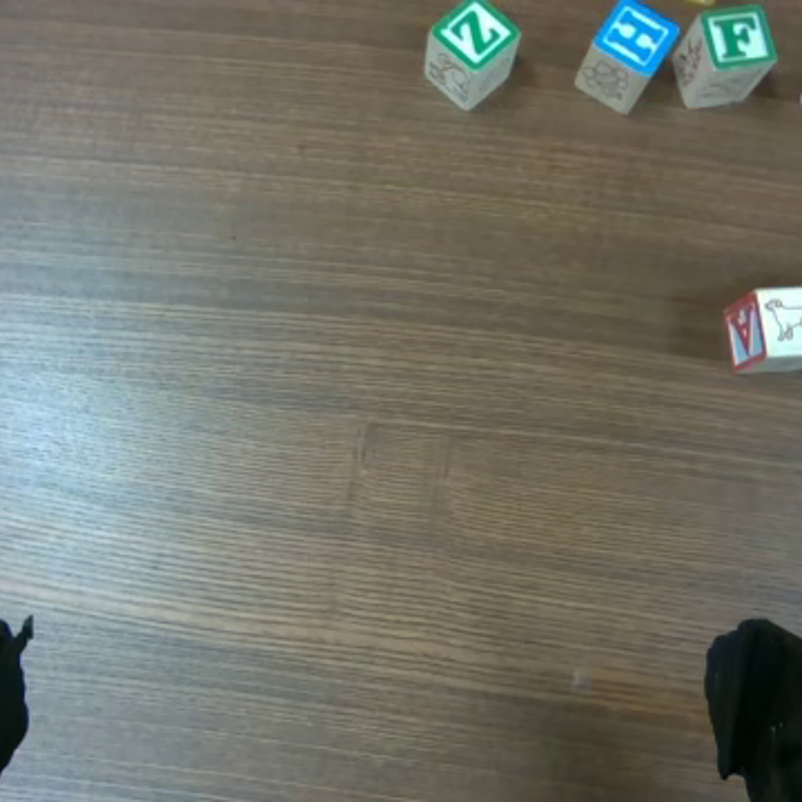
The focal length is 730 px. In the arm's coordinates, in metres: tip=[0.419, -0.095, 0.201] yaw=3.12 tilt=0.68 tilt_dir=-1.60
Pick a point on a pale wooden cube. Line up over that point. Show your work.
Pale wooden cube: pixel (783, 335)
Spot straight below the gripper: (376, 595)
Error right in the picture: about 0.163 m
Error up in the picture: about 0.104 m
Picture right, in the arm's axes = (cos(yaw), sin(yaw)) = (cos(3.12), sin(3.12)) = (-1.000, 0.022)
Picture up, in the arm's axes = (-sin(yaw), cos(yaw)) = (-0.022, -1.000)
Move = error right * picture right + error up * picture up = 0.163 * (-1.000, 0.022) + 0.104 * (-0.022, -1.000) = (-0.165, -0.100) m
Goal = tip + move = (0.419, -0.095) + (-0.165, -0.100) = (0.254, -0.195) m
Length of the move = sqrt((-0.165)^2 + (-0.100)^2) = 0.193 m
Lined up to begin with (within 0.02 m)? 0.193 >= 0.02, so no
